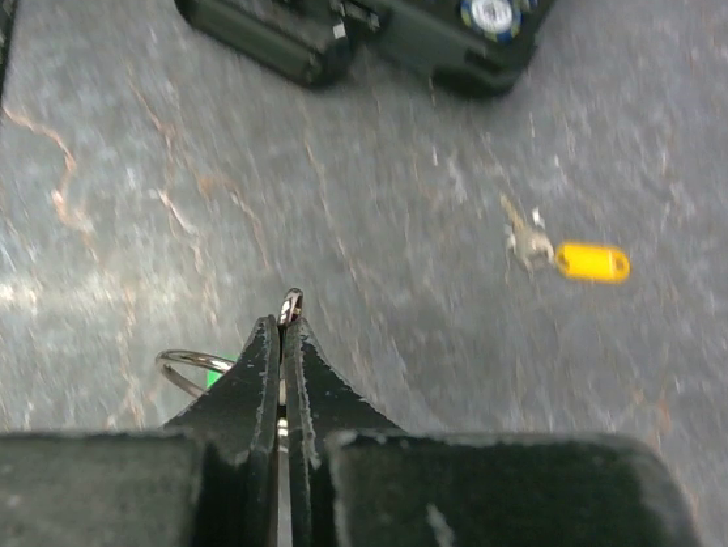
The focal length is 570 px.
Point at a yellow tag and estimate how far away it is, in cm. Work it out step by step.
Location: (587, 262)
Endpoints: (555, 259), (629, 265)
Size in pixels = √((629 − 555)² + (265 − 259)²) = 74 px
Real size ≈ 4.8 cm
Depth = focal length × real size ÷ size in pixels = 570 × 4.8 ÷ 74 = 37.0 cm
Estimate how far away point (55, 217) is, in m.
0.346
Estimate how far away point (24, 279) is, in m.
0.332
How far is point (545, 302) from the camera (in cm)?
34.6
